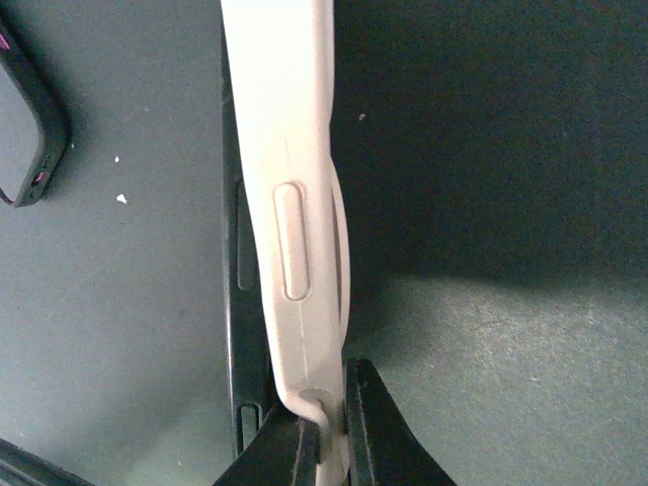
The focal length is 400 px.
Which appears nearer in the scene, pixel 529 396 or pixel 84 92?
pixel 529 396

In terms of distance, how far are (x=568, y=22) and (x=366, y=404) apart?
0.285 ft

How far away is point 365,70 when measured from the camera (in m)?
0.105

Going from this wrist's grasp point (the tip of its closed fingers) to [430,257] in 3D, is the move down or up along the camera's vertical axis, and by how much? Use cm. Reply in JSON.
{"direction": "up", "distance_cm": 2.9}

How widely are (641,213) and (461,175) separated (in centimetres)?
3.9

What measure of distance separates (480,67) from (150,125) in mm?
120

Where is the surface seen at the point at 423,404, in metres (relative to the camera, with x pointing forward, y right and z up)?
(0.131, 0.035, -0.053)

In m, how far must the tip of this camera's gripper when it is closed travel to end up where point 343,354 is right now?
0.047

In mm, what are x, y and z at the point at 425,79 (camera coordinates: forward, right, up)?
(99, 27, 41)

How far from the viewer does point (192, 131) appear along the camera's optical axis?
0.143 meters

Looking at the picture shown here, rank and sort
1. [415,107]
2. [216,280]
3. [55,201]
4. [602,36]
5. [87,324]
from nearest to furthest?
[602,36] < [415,107] < [216,280] < [55,201] < [87,324]

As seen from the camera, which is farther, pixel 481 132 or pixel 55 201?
pixel 55 201

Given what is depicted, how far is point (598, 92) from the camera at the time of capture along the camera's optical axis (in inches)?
3.25

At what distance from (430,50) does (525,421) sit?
0.350ft

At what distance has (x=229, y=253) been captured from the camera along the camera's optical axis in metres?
0.072

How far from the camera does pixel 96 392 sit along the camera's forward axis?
26.1 cm

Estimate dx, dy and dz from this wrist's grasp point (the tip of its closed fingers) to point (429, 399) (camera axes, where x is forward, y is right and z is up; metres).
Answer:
(0.034, 0.033, -0.018)

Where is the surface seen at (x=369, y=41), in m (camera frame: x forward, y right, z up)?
(0.102, 0.013, 0.053)

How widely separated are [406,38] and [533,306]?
76mm

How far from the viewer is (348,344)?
13.9 cm

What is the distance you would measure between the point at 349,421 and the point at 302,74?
0.191 ft

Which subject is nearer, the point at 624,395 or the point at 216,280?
the point at 624,395

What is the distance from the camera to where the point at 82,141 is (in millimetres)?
178

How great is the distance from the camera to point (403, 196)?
112 mm

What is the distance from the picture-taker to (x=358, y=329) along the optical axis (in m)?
0.135

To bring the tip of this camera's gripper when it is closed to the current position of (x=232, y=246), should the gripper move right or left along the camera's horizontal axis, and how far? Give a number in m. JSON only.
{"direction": "left", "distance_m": 0.019}

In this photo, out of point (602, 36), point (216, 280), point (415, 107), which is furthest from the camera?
point (216, 280)
